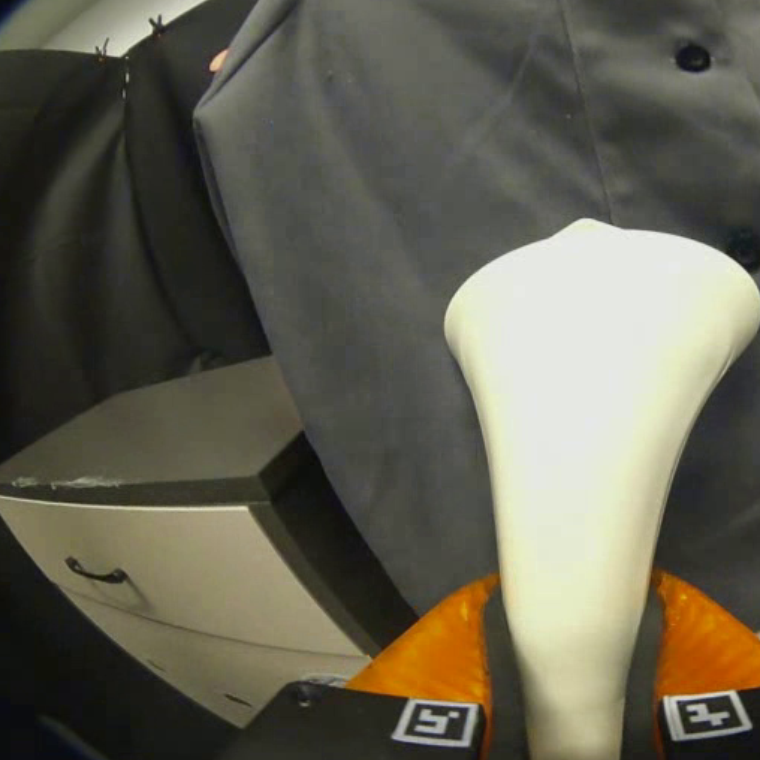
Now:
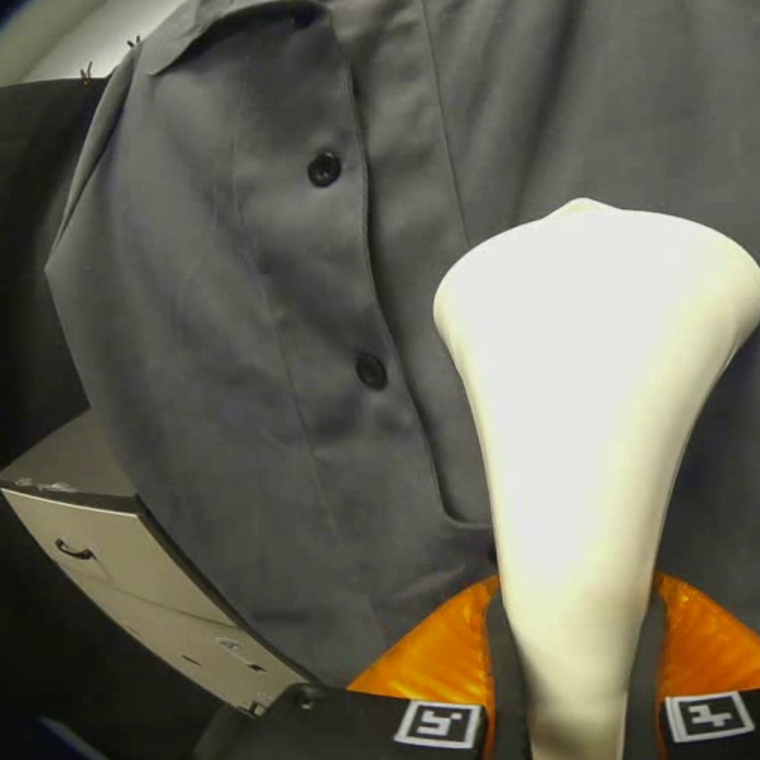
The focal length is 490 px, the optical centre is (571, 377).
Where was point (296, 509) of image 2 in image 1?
hidden
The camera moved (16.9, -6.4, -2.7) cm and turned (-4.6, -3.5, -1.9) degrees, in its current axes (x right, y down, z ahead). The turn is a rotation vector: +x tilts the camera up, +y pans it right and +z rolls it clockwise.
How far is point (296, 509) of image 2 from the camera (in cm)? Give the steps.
In image 1: hidden, so can't triangulate
Depth by eye ≈ 22.6 cm
